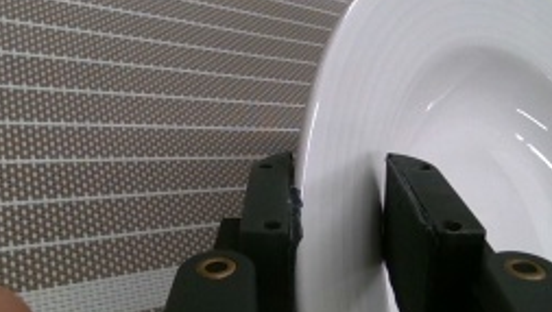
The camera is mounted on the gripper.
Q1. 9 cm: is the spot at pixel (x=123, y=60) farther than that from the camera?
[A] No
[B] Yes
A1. [B] Yes

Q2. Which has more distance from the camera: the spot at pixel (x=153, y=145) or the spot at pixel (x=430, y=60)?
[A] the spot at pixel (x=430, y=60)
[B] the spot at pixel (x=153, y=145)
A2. [B] the spot at pixel (x=153, y=145)

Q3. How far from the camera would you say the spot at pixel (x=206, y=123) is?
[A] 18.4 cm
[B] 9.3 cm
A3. [A] 18.4 cm

